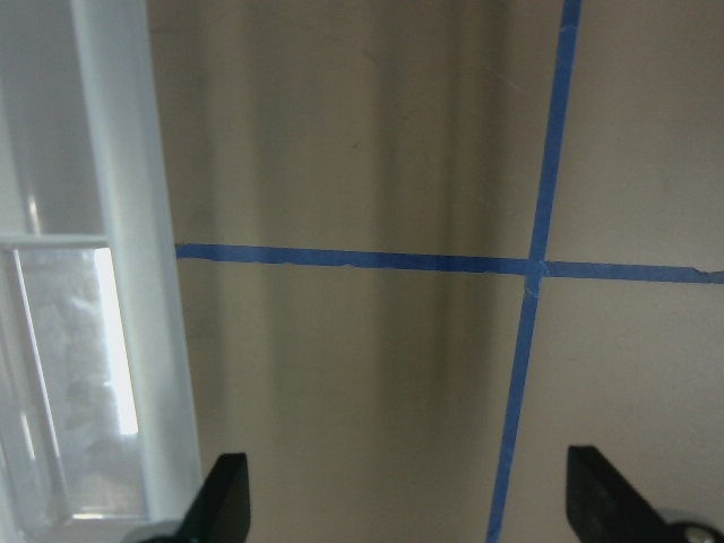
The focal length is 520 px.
Query: Quick sanity check: the spot at pixel (324,447) more than 23 centimetres out from the camera? Write 1 for yes and 0 for no.
Result: 1
Query: Quick sanity check: the spot at pixel (531,513) more than 20 centimetres out from the camera? Write 1 for yes and 0 for no.
Result: 1
Query: Quick sanity check: the spot at pixel (353,101) more than 60 centimetres out from the camera? Write 1 for yes and 0 for no.
Result: 0
Query: Quick sanity check: the spot at pixel (178,184) more than 56 centimetres out from the camera? Write 1 for yes and 0 for no.
Result: 0
Query: Quick sanity check: the spot at pixel (587,284) more than 20 centimetres out from the camera? Write 1 for yes and 0 for no.
Result: 1
Query: Quick sanity check: the spot at pixel (673,412) more than 80 centimetres out from the camera? Write 1 for yes and 0 for no.
Result: 0
Query: How much is the distance from the spot at pixel (178,184) to the spot at pixel (462,335) in cm? Digits only.
Result: 19.3
